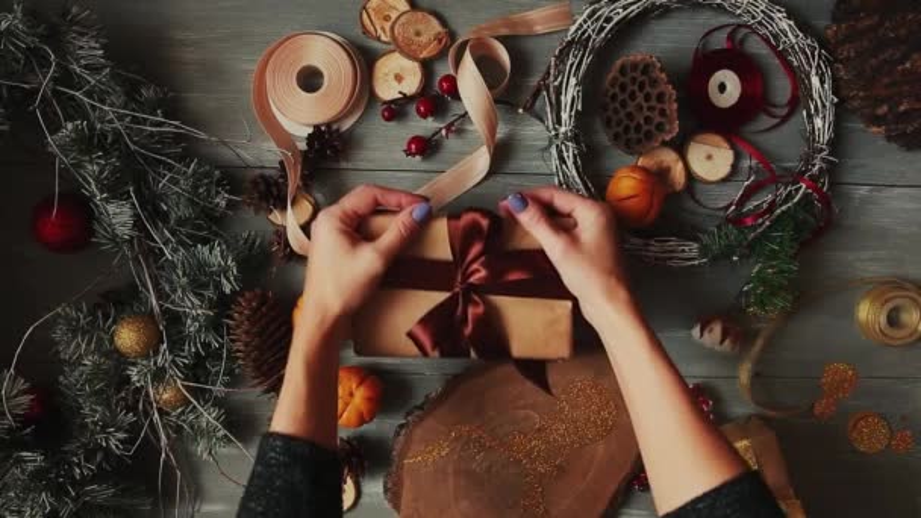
Estimate the camera's range to the brown satin ribbon bow.
A. 0.58 m
B. 1.65 m
C. 0.98 m
Answer:
C
How long would a straight line from the gift box wrapped in kraft paper at (468, 296) to the red bauble ornament at (62, 223) be?
A. 0.93 m
B. 0.61 m
C. 0.40 m
D. 0.26 m
Answer:
C
What's the range from the camera to the surface at (115, 320)?
A. 2.37 m
B. 5.21 m
C. 1.08 m
D. 11.44 m
Answer:
C
What distance is there between the brown satin ribbon bow at (473, 287) and the surface at (115, 320)?
A. 1.50 m
B. 0.36 m
C. 3.06 m
D. 0.74 m
Answer:
B
Could you estimate how far the red bauble ornament at (62, 223) is from the camera?
A. 5.01 m
B. 2.30 m
C. 0.49 m
D. 1.06 m
Answer:
D
